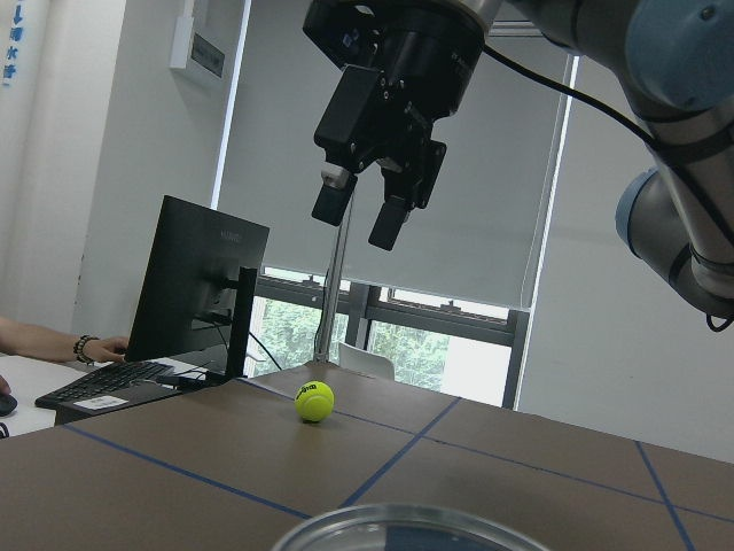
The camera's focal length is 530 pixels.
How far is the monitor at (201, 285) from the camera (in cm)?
114.4
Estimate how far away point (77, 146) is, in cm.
205.9
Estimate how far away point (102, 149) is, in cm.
205.8
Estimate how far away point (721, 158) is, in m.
0.414
